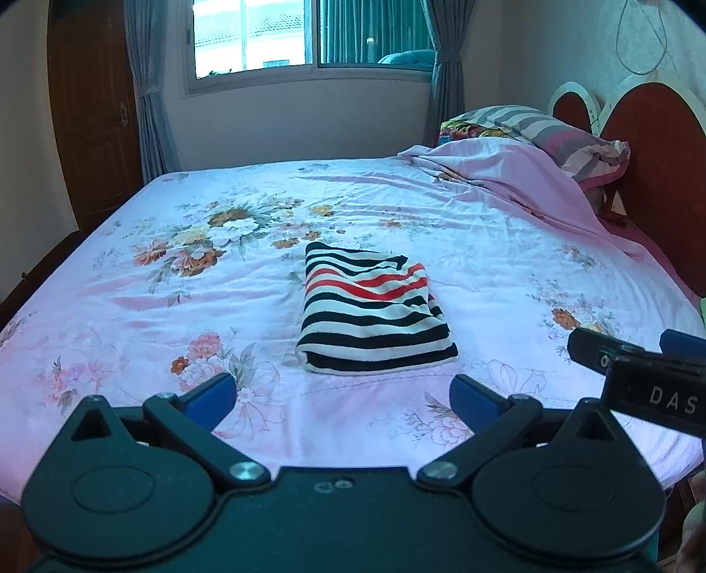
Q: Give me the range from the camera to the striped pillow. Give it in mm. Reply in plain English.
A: I'd say 877 millimetres.
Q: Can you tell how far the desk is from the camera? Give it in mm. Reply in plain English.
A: I can't tell, because I don't see any desk.
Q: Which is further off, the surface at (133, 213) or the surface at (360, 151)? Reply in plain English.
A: The more distant is the surface at (360, 151).
